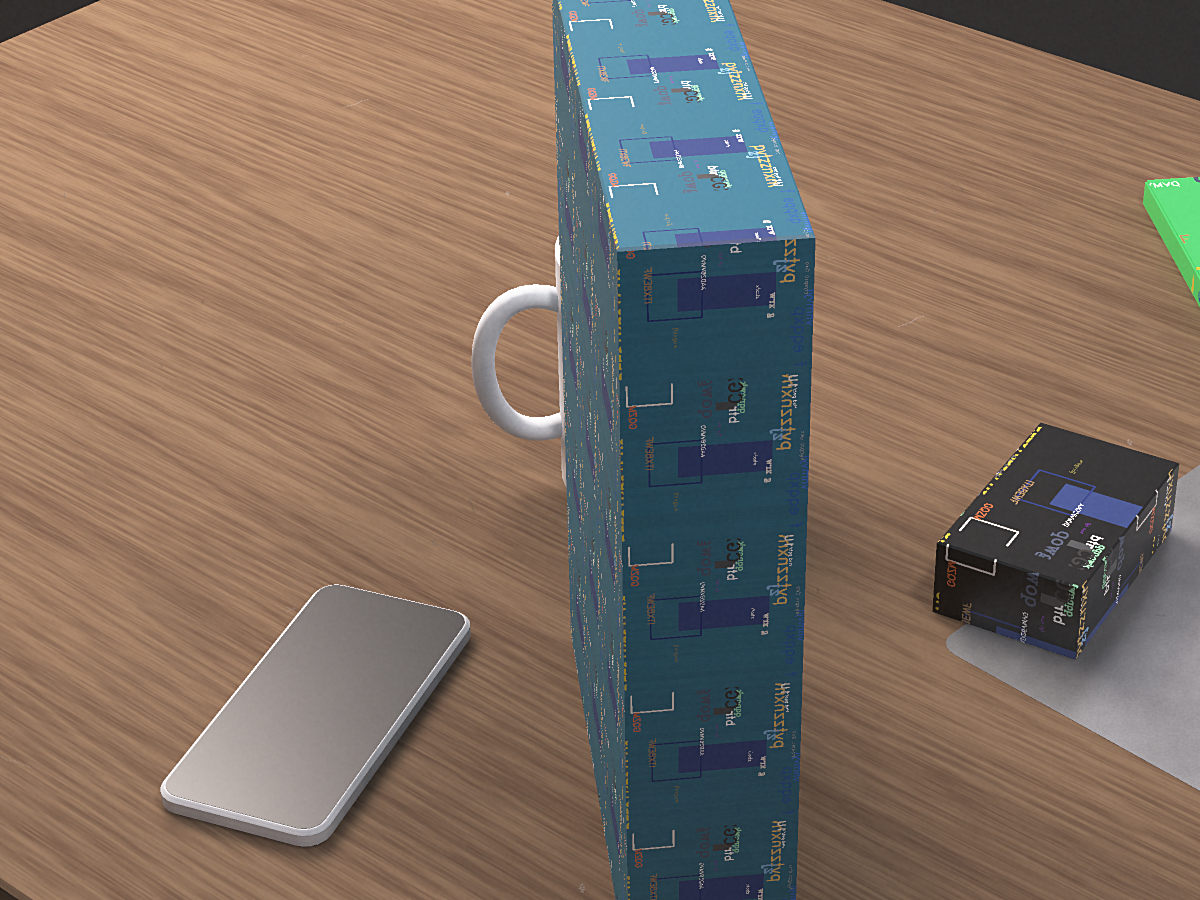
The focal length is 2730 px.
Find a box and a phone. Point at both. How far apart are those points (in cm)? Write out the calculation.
Box: at (1055, 539), depth: about 107.7 cm
Phone: at (317, 715), depth: about 103.7 cm
Gap in the image plane: about 29.4 cm
Depth gap = 107.7 - 103.7 = 4.0 cm
Total distance = sqrt(gap in the image plane^2 + depth gap^2) = sqrt(29.4^2 + 4.0^2) = 29.7 cm
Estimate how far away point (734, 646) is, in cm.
85.3
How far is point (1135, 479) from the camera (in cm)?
111.1
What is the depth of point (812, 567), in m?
1.12
